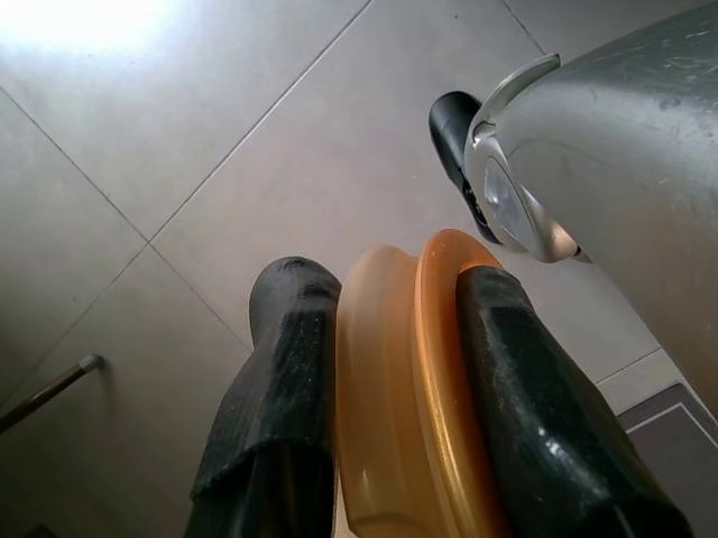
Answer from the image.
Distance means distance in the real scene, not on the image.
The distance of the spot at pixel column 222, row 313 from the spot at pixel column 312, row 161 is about 28 cm.
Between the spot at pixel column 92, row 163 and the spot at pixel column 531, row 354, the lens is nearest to the spot at pixel column 531, row 354.
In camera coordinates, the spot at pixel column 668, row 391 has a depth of 62 cm.
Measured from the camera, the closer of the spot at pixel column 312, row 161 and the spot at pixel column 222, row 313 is the spot at pixel column 312, row 161.
